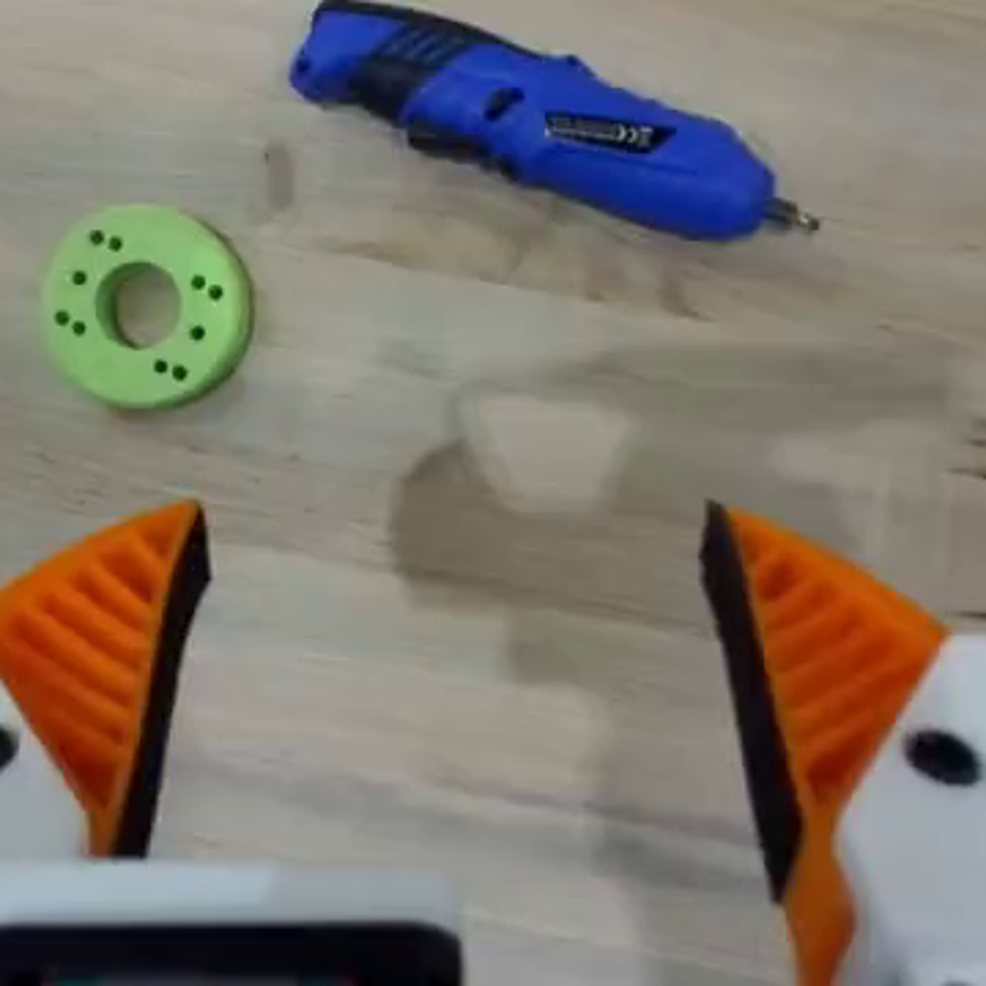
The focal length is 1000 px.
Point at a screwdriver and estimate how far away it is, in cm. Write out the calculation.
Position in the image: (535, 116)
Edge pixels: (538, 188), (580, 63)
Size in the image = √((580 - 538)² + (188 - 63)²) = 132 px
Actual size ≈ 5.2 cm
Depth = focal length · actual size / size in the image = 1000 · 5.2 / 132 = 39.4 cm
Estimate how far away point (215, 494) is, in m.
0.46
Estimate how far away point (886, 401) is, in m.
0.44
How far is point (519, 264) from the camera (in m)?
0.45
